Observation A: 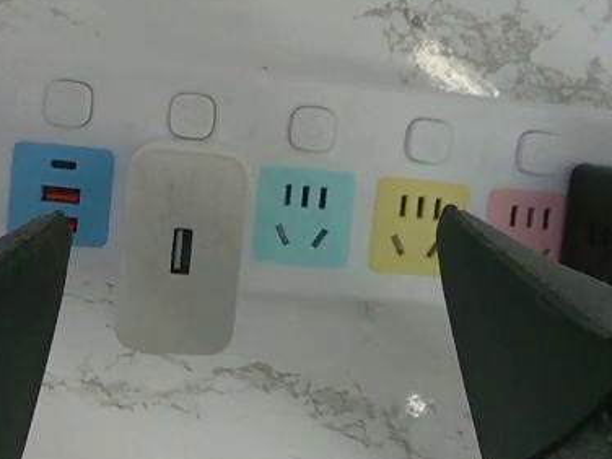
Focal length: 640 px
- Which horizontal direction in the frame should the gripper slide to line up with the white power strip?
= right
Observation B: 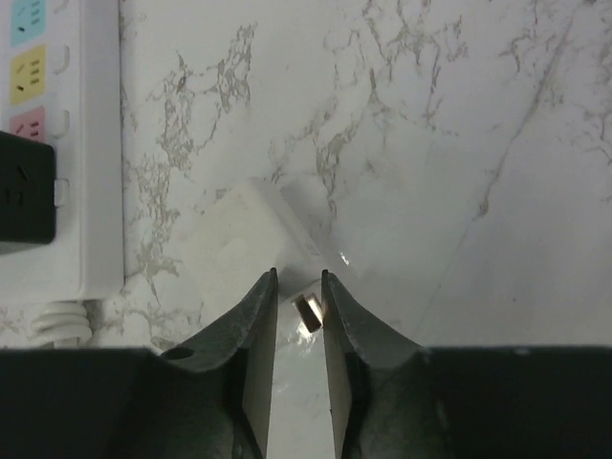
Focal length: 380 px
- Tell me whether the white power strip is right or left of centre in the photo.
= left
